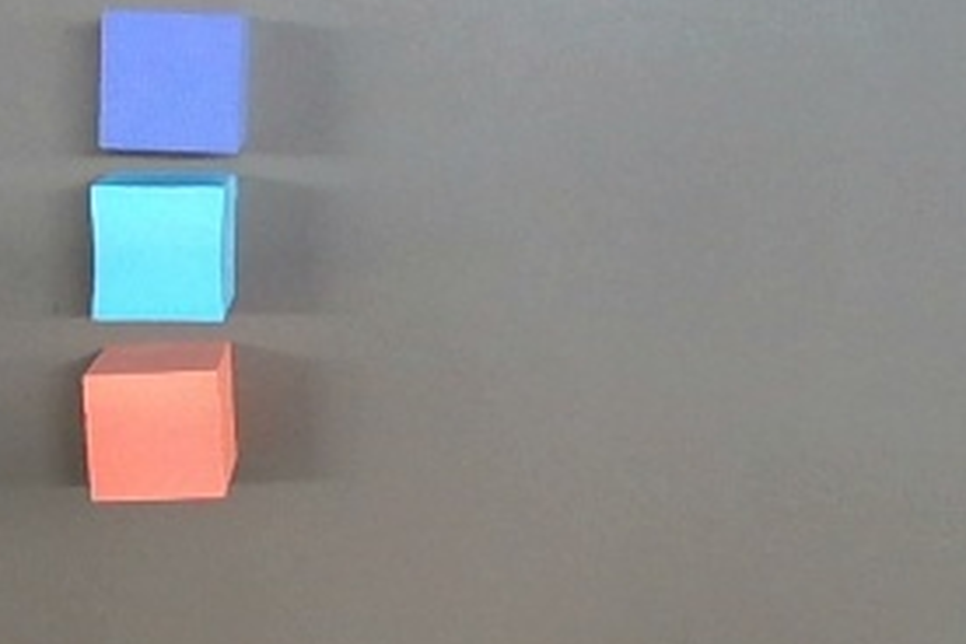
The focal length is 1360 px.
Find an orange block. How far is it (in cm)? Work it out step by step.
Position in the image: (159, 400)
Endpoints: (85, 421), (232, 421)
Size in the image = 232 - 85 = 147 px
True size ~ 6.7 cm
Distance = focal length * true size / size in the image = 1360 * 6.7 / 147 = 62.0 cm
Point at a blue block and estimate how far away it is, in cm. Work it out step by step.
Position in the image: (159, 225)
Endpoints: (164, 176), (164, 320)
Size in the image = 320 - 176 = 144 px
True size ~ 6.5 cm
Distance = focal length * true size / size in the image = 1360 * 6.5 / 144 = 61.4 cm
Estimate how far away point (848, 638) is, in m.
0.70
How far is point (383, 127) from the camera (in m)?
0.66
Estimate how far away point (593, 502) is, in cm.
68.7
